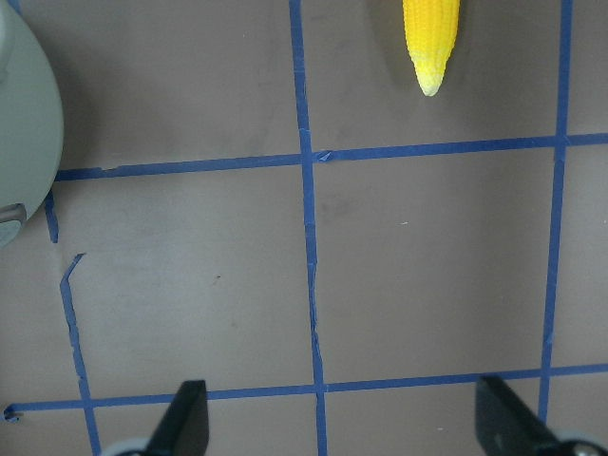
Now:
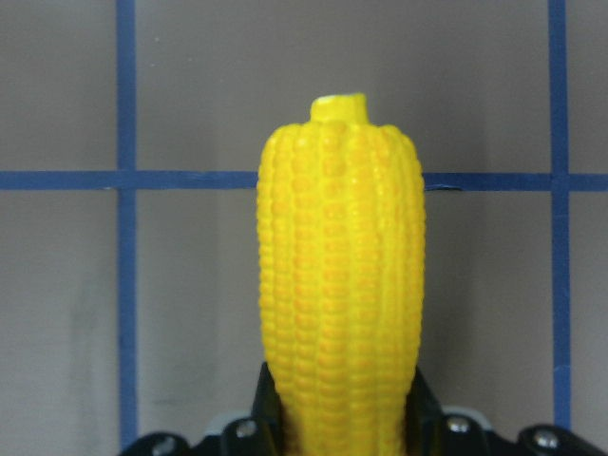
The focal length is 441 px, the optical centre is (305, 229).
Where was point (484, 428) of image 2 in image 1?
on the gripper
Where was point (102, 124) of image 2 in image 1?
out of view
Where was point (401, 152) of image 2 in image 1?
out of view
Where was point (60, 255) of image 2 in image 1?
out of view
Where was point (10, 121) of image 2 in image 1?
out of view
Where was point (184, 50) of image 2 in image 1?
out of view
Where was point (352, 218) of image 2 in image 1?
out of view
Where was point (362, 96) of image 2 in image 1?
out of view
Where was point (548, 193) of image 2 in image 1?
out of view
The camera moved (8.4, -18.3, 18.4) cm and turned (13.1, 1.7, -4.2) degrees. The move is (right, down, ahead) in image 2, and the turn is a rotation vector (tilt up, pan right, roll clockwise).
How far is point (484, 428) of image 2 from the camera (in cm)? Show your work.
Match in image 1: it moves with the camera, so can't triangulate
Depth by eye ≈ 11.4 cm
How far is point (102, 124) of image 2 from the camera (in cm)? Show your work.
Match in image 1: out of view, so can't triangulate
Depth by eye ≈ 22.6 cm
